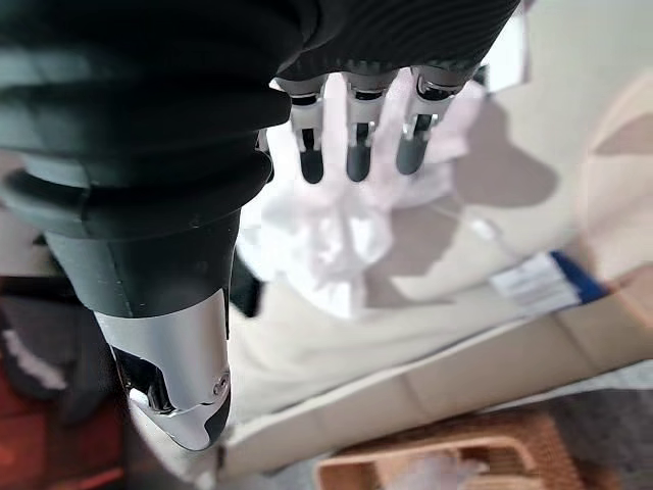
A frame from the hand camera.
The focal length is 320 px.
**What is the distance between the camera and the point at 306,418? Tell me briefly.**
The camera sees the point at 306,418 at a depth of 61.3 cm.

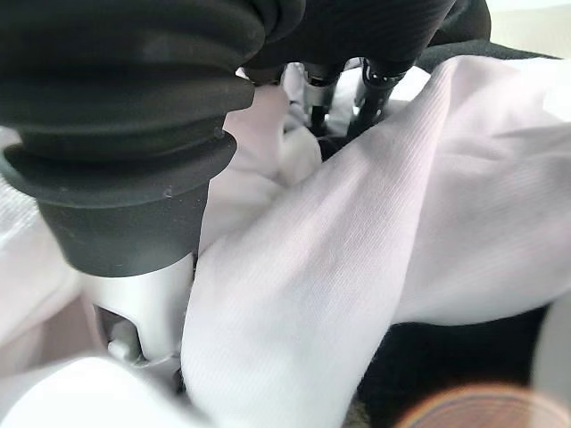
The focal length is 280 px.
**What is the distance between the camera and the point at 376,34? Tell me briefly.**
The camera sees the point at 376,34 at a depth of 8.1 cm.

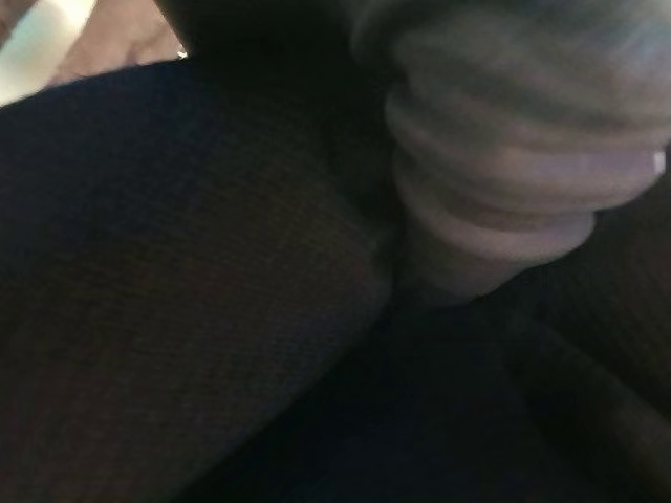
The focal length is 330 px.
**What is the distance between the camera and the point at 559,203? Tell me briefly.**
The camera sees the point at 559,203 at a depth of 7.2 cm.

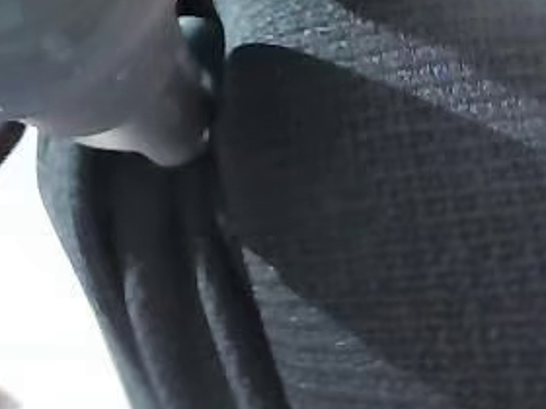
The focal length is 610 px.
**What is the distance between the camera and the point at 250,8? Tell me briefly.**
The camera sees the point at 250,8 at a depth of 9.0 cm.

